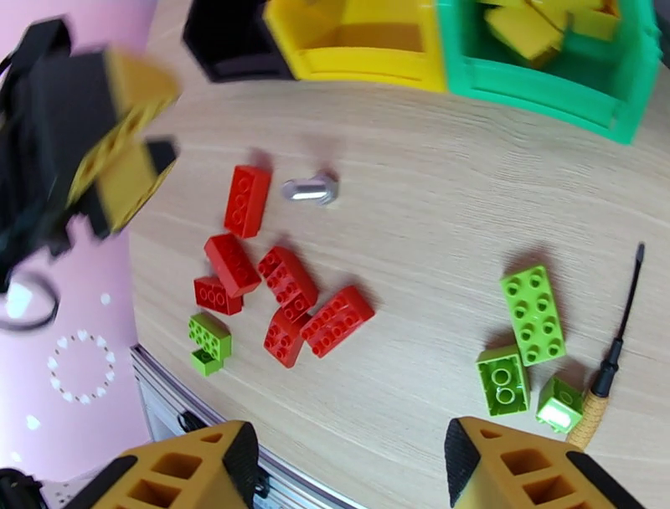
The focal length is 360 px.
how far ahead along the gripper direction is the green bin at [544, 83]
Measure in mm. Roughly 121 mm.
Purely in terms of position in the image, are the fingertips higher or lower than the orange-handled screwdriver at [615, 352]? In the image, the fingertips appear lower than the orange-handled screwdriver at [615, 352].
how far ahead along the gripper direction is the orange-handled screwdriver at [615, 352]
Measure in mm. Roughly 73 mm.
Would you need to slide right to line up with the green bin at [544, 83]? Yes
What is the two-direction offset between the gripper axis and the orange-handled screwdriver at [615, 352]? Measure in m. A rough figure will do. You'd move 0.18 m to the right and 0.05 m down.
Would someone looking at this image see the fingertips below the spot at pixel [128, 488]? No.
